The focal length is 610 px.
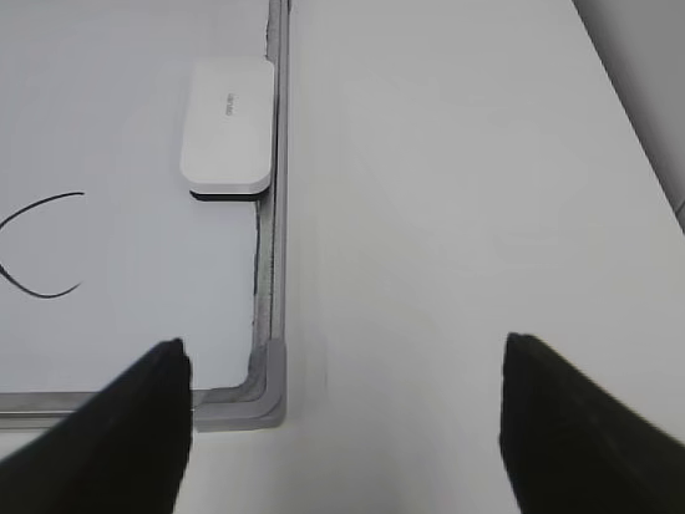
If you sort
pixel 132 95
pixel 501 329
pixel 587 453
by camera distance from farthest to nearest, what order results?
pixel 132 95
pixel 501 329
pixel 587 453

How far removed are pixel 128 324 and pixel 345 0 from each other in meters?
0.39

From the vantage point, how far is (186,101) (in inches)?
19.02

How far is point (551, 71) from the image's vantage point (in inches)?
21.41

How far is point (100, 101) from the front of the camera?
477 millimetres

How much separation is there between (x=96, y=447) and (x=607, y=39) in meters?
0.62

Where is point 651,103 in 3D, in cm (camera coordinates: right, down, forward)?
(26.1, -12.9, 51.3)

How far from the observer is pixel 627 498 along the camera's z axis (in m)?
0.07

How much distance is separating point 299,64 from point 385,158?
0.13 m

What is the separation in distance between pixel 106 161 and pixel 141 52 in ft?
0.41

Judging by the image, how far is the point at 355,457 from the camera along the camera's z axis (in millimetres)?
336

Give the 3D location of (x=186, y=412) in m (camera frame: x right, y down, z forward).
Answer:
(-0.029, 0.029, 0.115)

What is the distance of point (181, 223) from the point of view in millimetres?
412

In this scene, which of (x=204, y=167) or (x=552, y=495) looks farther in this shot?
(x=204, y=167)

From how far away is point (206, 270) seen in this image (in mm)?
391

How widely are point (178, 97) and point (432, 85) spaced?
21.1 centimetres

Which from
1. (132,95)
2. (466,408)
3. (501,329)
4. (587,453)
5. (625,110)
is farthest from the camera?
(625,110)

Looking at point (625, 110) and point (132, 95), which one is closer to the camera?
point (132, 95)

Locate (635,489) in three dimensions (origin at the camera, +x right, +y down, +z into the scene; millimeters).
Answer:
(34, 27, 72)

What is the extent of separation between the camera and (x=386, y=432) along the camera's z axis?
34.5 centimetres

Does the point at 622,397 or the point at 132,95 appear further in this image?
the point at 132,95

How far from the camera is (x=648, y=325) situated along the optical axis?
0.40 metres

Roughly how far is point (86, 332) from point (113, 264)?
4.9 centimetres
